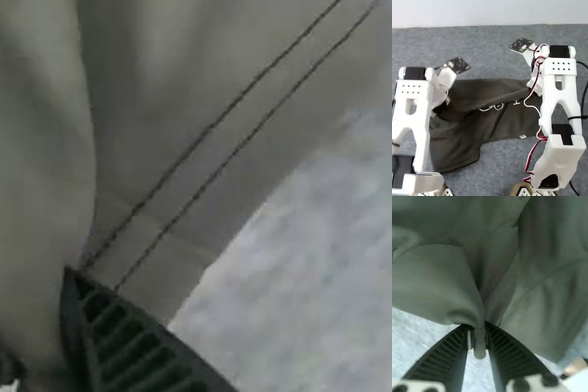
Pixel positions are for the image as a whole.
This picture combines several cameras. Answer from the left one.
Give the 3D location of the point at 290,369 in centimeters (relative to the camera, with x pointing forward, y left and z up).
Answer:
(24.4, -2.8, -5.3)

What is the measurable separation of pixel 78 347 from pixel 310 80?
0.336 ft

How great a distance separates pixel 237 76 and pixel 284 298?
0.248 ft

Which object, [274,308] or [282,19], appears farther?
[274,308]

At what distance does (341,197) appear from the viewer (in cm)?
21.9

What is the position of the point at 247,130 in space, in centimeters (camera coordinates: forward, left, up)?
(19.2, -1.3, 1.6)

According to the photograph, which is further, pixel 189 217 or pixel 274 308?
pixel 274 308

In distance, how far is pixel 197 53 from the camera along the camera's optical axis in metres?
0.181

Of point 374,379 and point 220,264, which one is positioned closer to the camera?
point 220,264

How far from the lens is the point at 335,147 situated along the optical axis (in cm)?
21.3

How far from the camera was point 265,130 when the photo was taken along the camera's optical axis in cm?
19.3

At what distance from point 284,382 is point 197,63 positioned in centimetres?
11.3

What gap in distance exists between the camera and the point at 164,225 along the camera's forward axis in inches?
7.68

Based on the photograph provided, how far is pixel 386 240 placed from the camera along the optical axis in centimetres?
22.8

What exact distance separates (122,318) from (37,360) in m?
0.018

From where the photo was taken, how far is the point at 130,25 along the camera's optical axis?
17.4 centimetres

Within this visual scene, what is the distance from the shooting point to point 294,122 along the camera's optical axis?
0.195 metres
